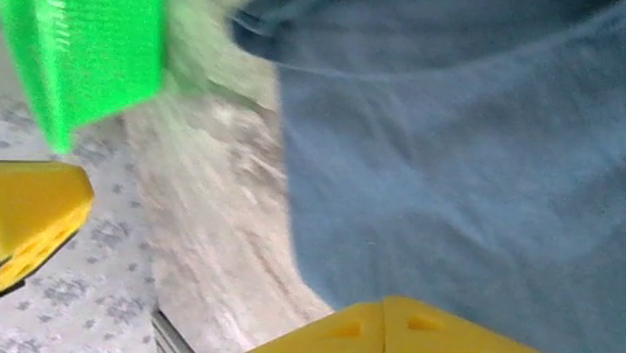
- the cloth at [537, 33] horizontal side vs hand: right
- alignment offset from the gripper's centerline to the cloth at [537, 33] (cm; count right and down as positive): 4.6, -2.9
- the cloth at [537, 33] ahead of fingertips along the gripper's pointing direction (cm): 8.4
